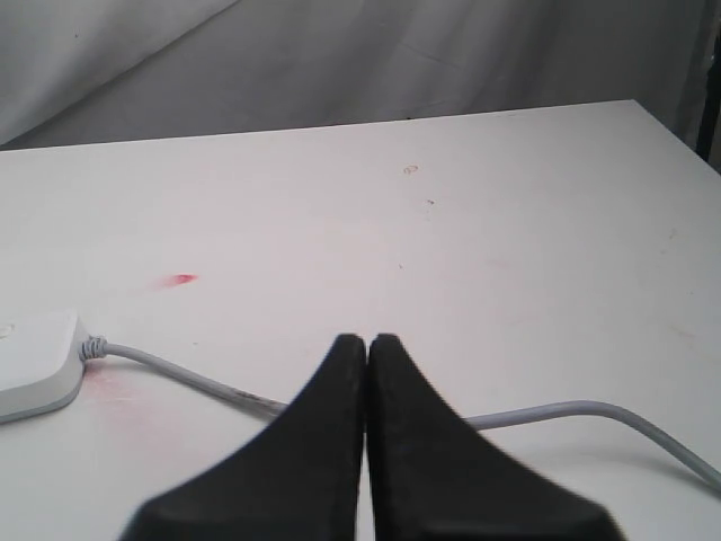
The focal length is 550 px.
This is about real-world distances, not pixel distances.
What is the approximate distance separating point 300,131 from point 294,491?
624 millimetres

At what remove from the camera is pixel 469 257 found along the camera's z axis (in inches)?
17.17

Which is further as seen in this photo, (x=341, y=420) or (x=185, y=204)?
(x=185, y=204)

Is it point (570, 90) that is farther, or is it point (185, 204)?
point (570, 90)

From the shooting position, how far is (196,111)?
0.931m

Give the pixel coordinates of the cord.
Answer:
(585, 408)

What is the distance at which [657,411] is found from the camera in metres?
0.310

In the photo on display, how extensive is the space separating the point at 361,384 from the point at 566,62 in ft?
3.119

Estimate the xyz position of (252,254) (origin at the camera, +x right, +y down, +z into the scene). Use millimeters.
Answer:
(-89, 7, 462)

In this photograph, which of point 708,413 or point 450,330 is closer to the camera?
point 708,413

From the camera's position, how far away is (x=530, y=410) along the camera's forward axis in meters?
0.305

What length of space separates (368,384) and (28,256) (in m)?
0.482

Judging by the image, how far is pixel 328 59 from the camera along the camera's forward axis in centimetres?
89.7

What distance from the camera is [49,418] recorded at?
33.9 centimetres

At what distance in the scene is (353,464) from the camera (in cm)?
7.0

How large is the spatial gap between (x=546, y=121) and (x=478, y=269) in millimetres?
286

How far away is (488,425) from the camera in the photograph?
0.300 metres

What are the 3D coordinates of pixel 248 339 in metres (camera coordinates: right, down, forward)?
(-0.076, 0.064, 0.380)
